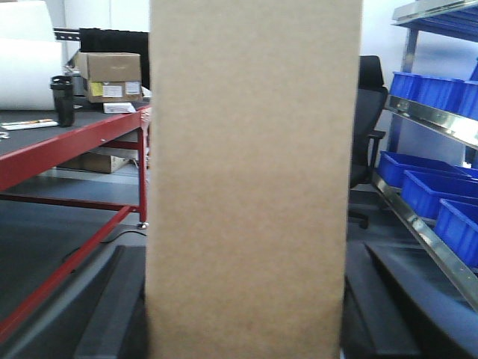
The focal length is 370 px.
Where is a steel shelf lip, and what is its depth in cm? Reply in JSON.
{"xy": [458, 127], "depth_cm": 159.1}
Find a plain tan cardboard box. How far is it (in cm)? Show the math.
Pixel: (255, 78)
Edge pixels: (152, 177), (348, 180)
Span in the image = √((348 − 152)² + (180 − 177)²) = 196 px
Actual span ≈ 4.4 cm
Depth = focal length × actual span / span in the image = 370 × 4.4 / 196 = 8.3 cm
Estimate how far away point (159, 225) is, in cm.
8.4
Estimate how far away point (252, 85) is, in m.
0.081
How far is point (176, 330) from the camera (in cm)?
8.5
